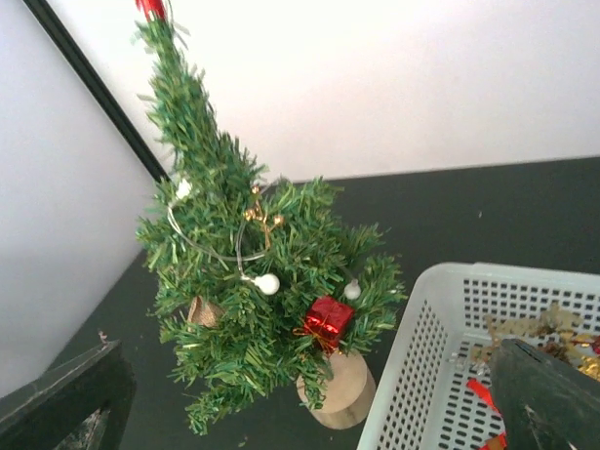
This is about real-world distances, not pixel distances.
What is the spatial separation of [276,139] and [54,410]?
853 millimetres

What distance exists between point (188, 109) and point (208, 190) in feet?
0.194

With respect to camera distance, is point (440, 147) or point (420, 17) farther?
point (440, 147)

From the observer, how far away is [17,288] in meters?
0.792

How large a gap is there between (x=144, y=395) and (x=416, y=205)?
58.8 cm

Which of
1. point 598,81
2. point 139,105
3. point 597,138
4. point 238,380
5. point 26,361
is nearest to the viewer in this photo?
point 238,380

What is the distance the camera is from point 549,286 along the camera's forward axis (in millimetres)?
415

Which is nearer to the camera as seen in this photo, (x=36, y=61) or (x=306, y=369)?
(x=306, y=369)

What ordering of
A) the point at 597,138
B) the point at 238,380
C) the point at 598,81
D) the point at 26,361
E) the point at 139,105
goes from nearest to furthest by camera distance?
1. the point at 238,380
2. the point at 598,81
3. the point at 597,138
4. the point at 26,361
5. the point at 139,105

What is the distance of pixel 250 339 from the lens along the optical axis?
0.975ft

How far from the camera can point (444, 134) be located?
73.6cm

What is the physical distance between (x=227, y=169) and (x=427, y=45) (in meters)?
0.510

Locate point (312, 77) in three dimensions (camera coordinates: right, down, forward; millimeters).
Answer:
(25, -289, 749)

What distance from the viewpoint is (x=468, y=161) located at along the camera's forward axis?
0.758 meters

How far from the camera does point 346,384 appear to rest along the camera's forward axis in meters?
0.454

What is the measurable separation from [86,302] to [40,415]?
0.991m

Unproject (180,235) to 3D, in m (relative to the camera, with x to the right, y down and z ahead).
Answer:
(-0.089, 0.008, 0.286)

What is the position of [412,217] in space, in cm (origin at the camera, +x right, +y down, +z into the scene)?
(20.9, -1.5, 71.3)

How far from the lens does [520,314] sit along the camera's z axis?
1.496 feet

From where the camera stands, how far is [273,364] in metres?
0.285

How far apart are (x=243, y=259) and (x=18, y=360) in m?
0.780

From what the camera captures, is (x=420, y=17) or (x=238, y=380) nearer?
(x=238, y=380)

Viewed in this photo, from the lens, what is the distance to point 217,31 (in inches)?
29.35
